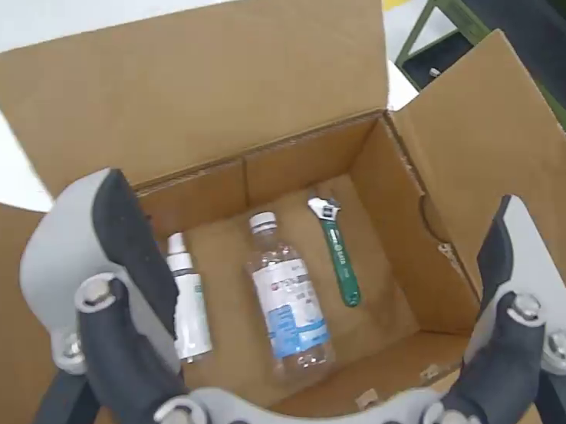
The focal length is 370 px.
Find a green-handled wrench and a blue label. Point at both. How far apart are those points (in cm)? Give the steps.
Green-handled wrench: pixel (324, 210), depth ≈ 44.9 cm
Blue label: pixel (290, 339), depth ≈ 36.7 cm
Offset across the image ≈ 12.8 cm
Depth offset = 44.9 − 36.7 = 8.2 cm
Total distance = √(offset across the image² + depth offset²) = √(12.8² + 8.2²) = 15.2 cm
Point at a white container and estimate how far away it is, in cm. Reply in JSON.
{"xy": [195, 345], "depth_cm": 36.9}
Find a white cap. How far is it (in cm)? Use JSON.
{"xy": [262, 221], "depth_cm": 42.4}
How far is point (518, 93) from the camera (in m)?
0.28
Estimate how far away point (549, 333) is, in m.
0.08
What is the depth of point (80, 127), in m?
0.23
